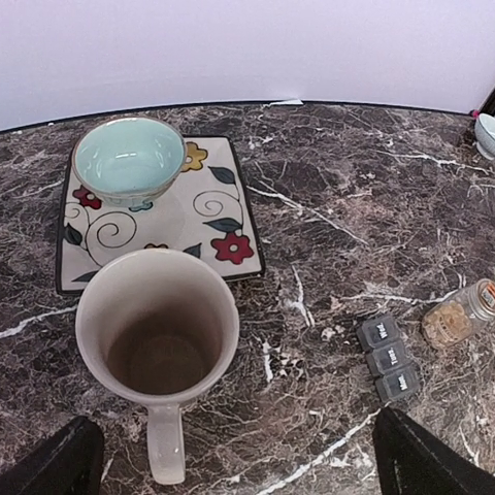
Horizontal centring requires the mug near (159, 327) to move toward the right.
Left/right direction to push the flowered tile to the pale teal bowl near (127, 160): left.
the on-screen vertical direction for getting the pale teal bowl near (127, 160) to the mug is down
